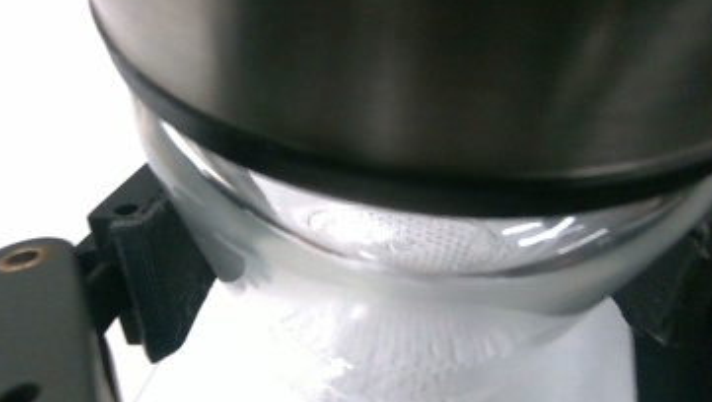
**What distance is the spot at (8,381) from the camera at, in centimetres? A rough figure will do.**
Approximately 5 centimetres.

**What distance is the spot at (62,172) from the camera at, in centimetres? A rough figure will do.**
Approximately 23 centimetres.

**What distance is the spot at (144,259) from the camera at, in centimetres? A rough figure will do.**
Approximately 7 centimetres.

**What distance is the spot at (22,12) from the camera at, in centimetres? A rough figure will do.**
Approximately 32 centimetres.

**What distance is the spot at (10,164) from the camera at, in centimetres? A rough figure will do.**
Approximately 24 centimetres.

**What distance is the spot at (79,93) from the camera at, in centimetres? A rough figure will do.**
Approximately 27 centimetres.

